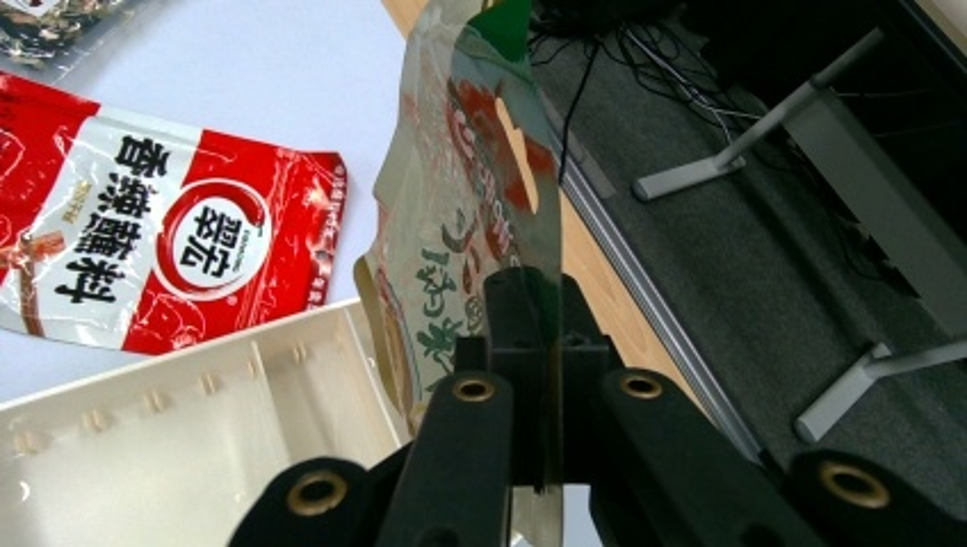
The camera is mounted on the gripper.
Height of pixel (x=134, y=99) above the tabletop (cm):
0.0
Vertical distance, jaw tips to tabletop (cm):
23.0
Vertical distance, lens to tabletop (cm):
32.4
